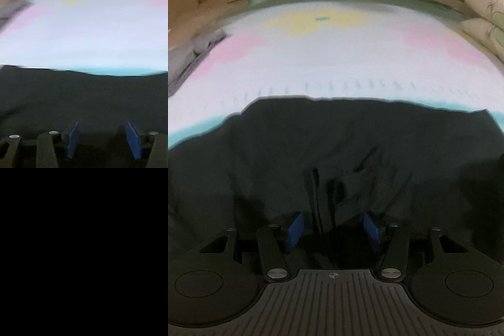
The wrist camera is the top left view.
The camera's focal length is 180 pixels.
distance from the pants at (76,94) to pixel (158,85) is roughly 11.1 centimeters
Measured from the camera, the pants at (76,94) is 25.0 centimeters away.
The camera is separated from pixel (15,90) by 30.0 centimeters.
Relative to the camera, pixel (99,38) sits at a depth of 35.6 centimeters.
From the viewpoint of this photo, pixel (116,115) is 20.8 centimeters away.
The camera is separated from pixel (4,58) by 43.5 centimeters.
